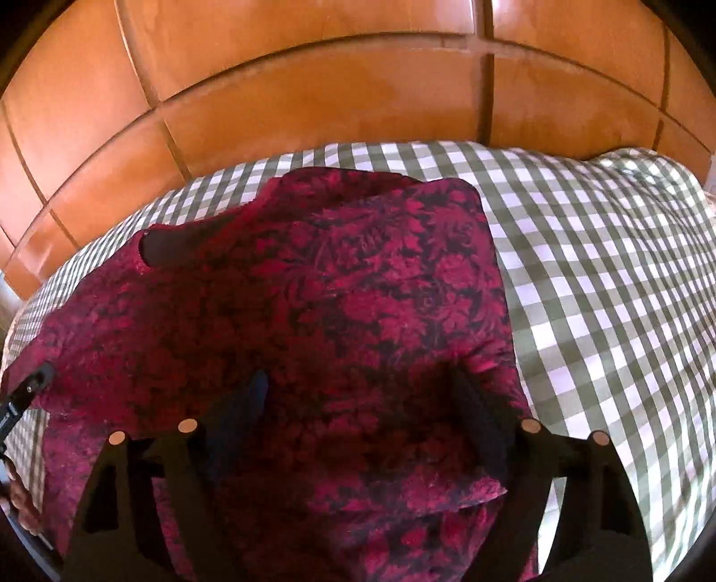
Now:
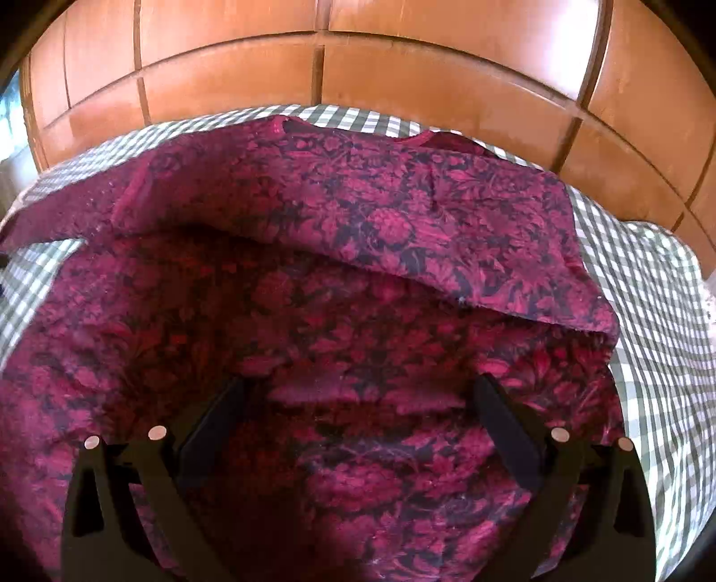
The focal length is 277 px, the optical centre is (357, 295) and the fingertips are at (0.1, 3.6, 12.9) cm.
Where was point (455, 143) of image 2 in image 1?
[300, 188]
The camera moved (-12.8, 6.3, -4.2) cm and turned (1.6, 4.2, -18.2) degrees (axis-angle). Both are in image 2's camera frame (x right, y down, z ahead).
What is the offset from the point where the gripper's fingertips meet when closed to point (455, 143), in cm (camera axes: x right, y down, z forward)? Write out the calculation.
Match in image 1: (300, 188)
Lens distortion: too large to triangulate
Estimated depth ≈ 23.5 cm
Right of the camera ≈ 9.9 cm
Down from the camera ≈ -15.4 cm
Offset = (right, down, depth) - fingertips = (9.9, -15.4, 23.5) - (0.1, 3.6, 12.9) = (9.8, -19.0, 10.6) cm
Between the fingers? no
